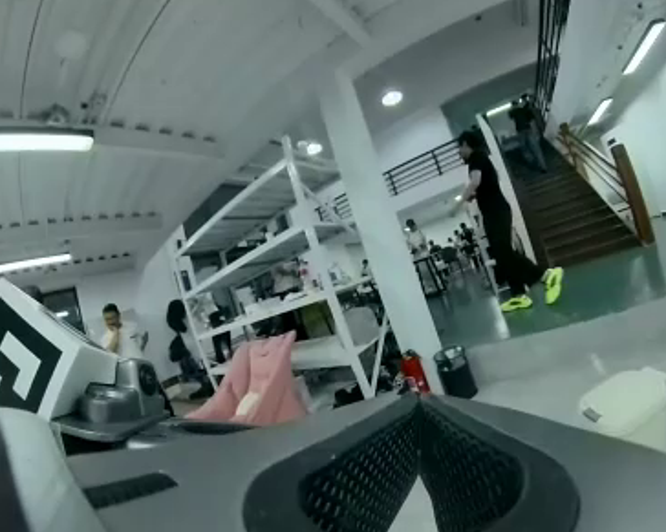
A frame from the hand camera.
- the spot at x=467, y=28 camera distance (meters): 4.80
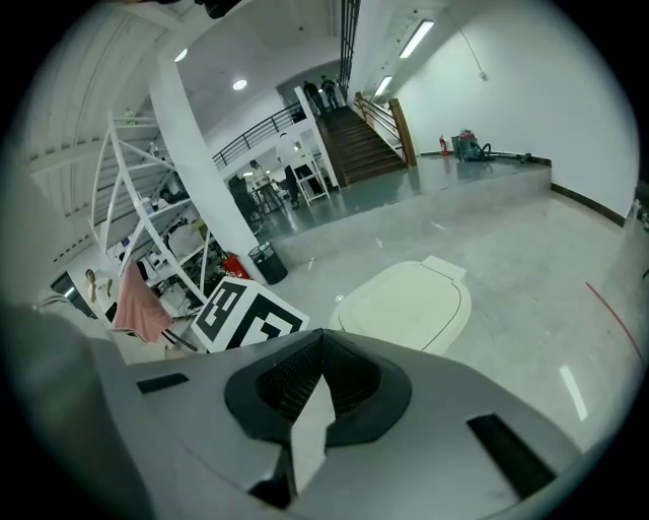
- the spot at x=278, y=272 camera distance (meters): 1.32
